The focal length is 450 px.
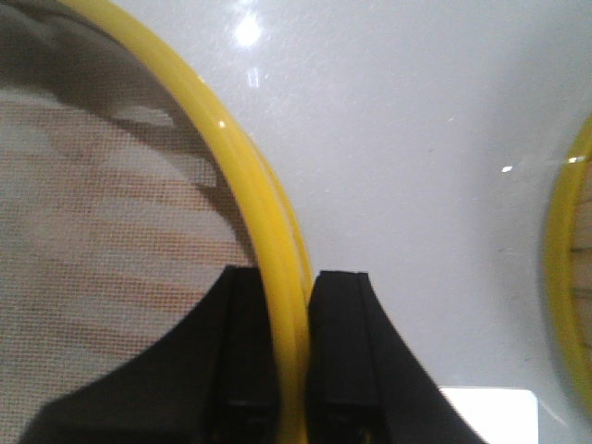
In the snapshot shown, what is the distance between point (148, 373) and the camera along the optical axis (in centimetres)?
7.4

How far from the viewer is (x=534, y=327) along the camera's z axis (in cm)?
19.1

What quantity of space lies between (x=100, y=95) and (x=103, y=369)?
0.333 feet

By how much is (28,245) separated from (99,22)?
0.324ft

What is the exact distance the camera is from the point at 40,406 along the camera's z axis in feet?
0.538

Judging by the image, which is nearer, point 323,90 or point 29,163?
point 29,163

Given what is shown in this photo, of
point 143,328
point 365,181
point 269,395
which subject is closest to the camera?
point 269,395

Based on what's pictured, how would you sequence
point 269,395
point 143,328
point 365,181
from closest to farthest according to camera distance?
point 269,395 → point 143,328 → point 365,181

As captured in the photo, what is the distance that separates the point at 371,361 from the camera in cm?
8.2

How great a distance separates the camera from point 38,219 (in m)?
0.171

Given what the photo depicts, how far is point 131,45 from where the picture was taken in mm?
108

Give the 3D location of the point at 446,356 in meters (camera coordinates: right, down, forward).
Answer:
(0.062, 0.064, 0.189)

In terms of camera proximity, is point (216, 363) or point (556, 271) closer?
point (216, 363)

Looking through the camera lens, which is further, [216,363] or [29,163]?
[29,163]

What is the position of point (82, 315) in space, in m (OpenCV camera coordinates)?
(-0.078, 0.042, 0.166)

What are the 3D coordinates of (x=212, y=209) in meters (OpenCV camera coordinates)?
(-0.032, 0.003, 0.173)

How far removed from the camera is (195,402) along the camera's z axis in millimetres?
67

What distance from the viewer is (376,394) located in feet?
0.243

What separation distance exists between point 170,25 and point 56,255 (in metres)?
0.109

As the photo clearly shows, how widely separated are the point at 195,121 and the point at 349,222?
10.7 centimetres

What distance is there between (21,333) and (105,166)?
0.067 metres

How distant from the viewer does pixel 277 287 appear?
0.094 meters
